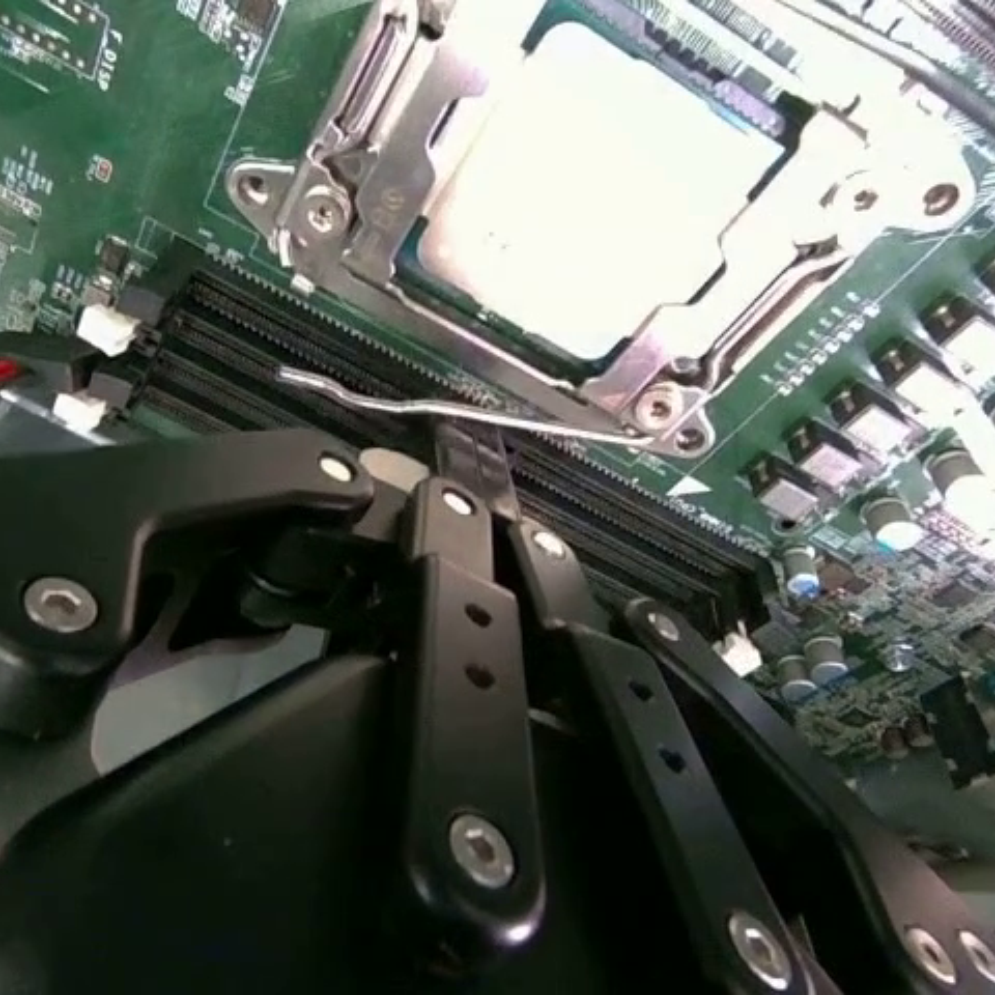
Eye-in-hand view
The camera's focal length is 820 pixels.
Prompt: Would a 3 inches gap between the fingers be too small for the pale silvery cpu?
Response: no

Prompt: In terms of the image's left and right, which way does the silvery cpu cover at <386, 125> go to reach the pale silvery cpu?
Response: right

Prompt: Compared with the silvery cpu cover at <386, 125>, is the thin metal locking lever further right or left in the photo?
Response: right

Prompt: If the robot picked up the thin metal locking lever, which way would it have to carry it in the image to reach the silvery cpu cover at <386, 125>, down or up?
Response: up

Prompt: vertically in the picture, does the thin metal locking lever go down or up to reach the pale silvery cpu?
Response: up

